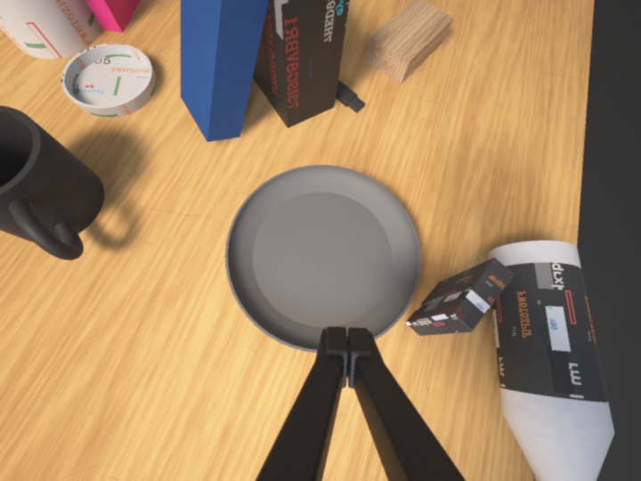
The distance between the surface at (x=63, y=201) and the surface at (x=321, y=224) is 182 mm.
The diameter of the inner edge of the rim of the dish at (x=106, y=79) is 71 mm.
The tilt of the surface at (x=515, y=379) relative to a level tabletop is 76°.
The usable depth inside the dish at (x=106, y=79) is 11 mm.
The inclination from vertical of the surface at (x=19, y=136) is 0°.
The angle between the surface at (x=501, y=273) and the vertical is 90°.
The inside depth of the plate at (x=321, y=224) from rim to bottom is 14 mm.
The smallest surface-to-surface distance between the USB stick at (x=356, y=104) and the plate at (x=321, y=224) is 75 mm.
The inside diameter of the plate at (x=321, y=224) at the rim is 141 mm.
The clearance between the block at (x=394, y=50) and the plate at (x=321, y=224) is 126 mm.
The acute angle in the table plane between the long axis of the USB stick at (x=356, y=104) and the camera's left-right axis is 45°.
